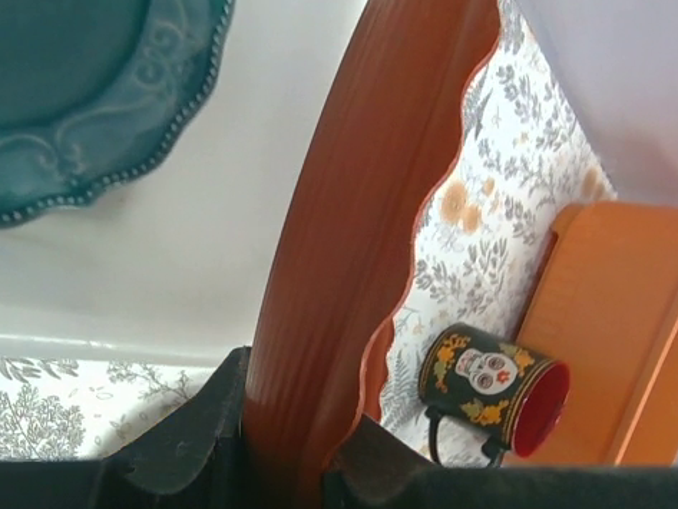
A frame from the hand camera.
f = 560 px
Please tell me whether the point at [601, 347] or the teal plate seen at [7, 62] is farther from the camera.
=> point at [601, 347]
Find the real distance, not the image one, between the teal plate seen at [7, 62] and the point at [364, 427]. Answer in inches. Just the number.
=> 8.1
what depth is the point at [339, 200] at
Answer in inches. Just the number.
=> 2.9
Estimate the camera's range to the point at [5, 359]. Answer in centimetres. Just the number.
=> 29.0
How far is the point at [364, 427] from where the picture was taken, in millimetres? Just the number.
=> 91
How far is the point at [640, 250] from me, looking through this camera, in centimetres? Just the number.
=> 63.2
